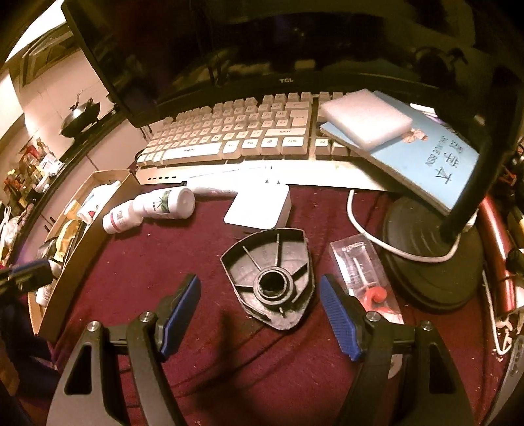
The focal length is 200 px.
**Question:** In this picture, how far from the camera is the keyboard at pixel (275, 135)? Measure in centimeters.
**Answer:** 21.0 cm.

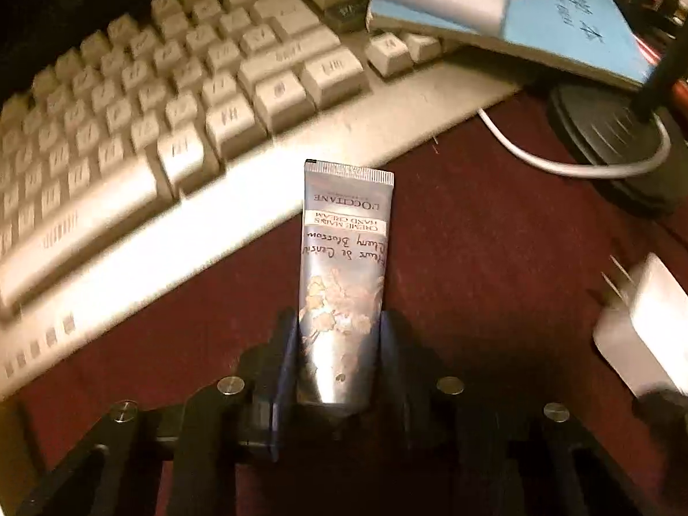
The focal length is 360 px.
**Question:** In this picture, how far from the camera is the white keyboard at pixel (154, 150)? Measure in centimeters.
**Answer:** 12.9 cm.

